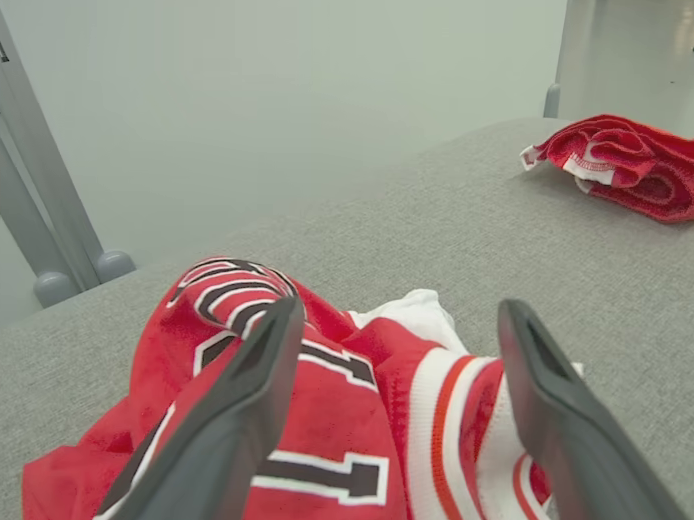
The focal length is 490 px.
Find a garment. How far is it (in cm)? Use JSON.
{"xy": [671, 176], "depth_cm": 33.7}
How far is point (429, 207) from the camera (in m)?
0.386
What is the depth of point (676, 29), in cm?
260.3
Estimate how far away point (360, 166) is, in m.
0.795
